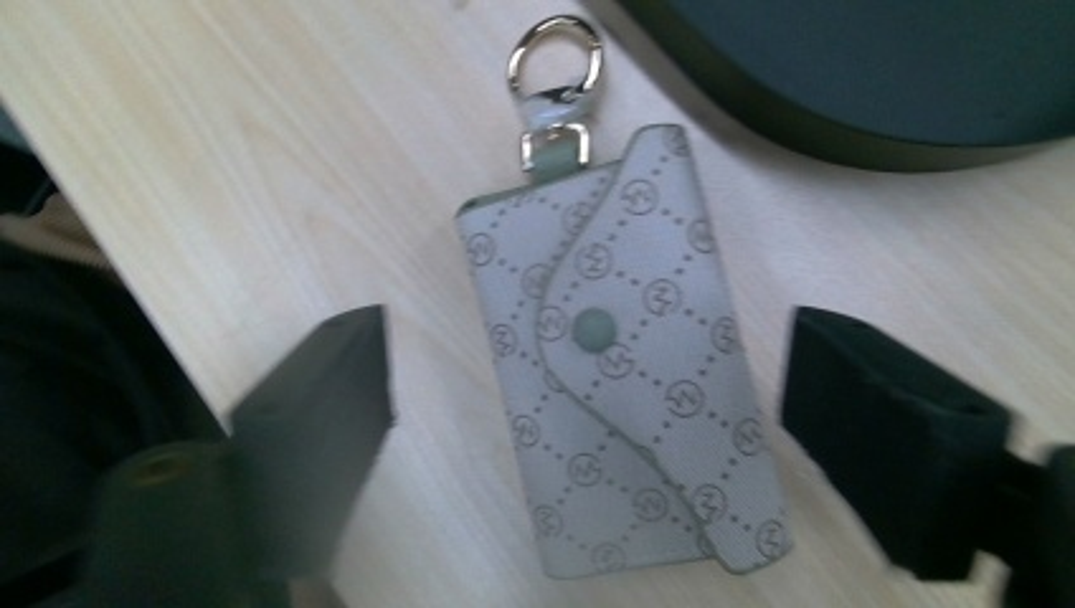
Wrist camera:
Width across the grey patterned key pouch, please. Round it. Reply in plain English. Edge to edge, the grey patterned key pouch spans 6 cm.
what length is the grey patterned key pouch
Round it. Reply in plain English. The object referred to as the grey patterned key pouch is roughly 10 cm long.
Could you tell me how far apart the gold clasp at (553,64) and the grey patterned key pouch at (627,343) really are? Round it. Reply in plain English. The grey patterned key pouch lies at a distance from the gold clasp of about 8 cm.
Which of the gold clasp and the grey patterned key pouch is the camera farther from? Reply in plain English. When the gold clasp and the grey patterned key pouch are compared by camera distance, the farther is the gold clasp.
